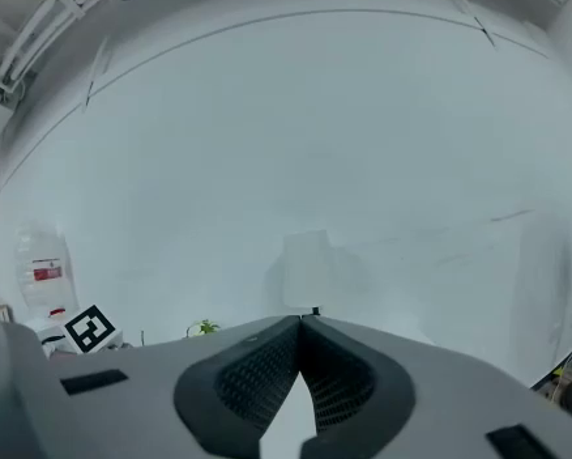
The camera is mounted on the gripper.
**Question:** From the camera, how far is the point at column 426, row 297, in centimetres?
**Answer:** 56.4

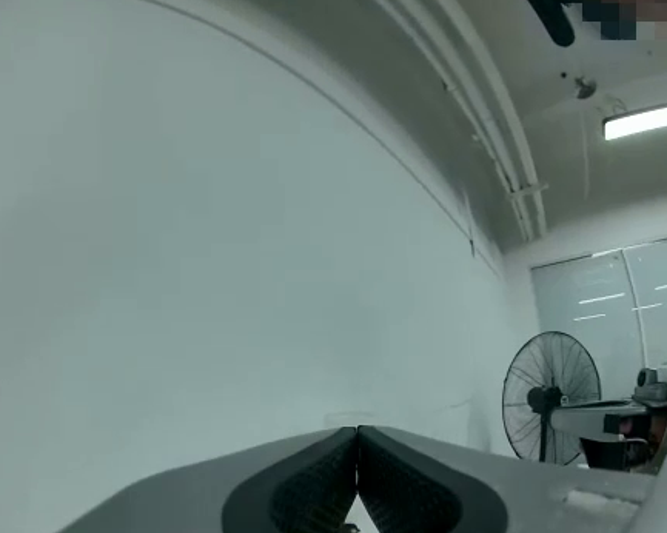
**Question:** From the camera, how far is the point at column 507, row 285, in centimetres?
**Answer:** 229.3

